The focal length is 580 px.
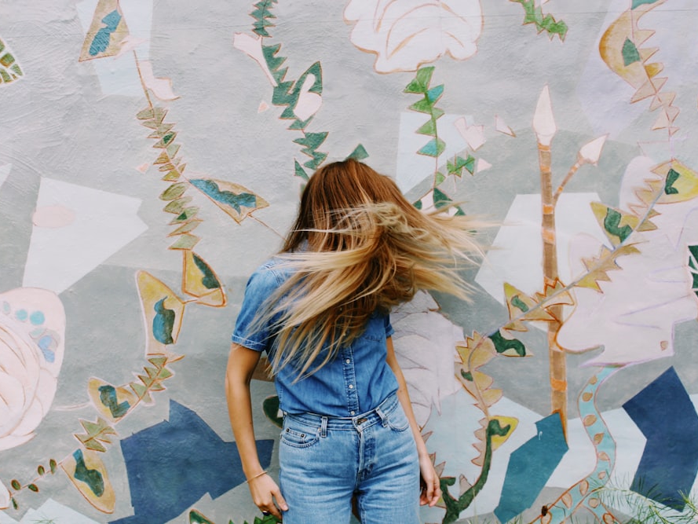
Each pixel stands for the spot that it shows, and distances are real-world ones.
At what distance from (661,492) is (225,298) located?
190 cm

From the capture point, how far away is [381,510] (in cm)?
173

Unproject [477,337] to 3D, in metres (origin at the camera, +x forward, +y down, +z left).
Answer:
(2.28, 0.29, -0.50)

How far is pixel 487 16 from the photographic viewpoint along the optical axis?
87.7 inches

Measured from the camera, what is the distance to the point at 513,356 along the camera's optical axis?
2.29 meters

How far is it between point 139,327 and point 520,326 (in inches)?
57.8

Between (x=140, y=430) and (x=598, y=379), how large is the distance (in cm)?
178

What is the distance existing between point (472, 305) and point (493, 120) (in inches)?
28.1

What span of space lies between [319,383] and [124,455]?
99 centimetres

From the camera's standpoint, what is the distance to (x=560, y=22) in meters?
2.24

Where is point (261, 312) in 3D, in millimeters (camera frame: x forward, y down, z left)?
(1680, 146, 253)

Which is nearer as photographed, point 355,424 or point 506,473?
point 355,424

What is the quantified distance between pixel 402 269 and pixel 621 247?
106 centimetres

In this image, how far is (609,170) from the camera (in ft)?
7.46

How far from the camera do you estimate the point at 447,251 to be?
195cm

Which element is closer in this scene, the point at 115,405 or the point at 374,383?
the point at 374,383

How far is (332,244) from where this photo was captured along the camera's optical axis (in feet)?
5.61

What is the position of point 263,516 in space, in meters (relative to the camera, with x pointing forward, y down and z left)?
(2.24, 0.98, 0.33)

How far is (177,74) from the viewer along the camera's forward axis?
2179mm

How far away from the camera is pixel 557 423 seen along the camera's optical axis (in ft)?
7.57
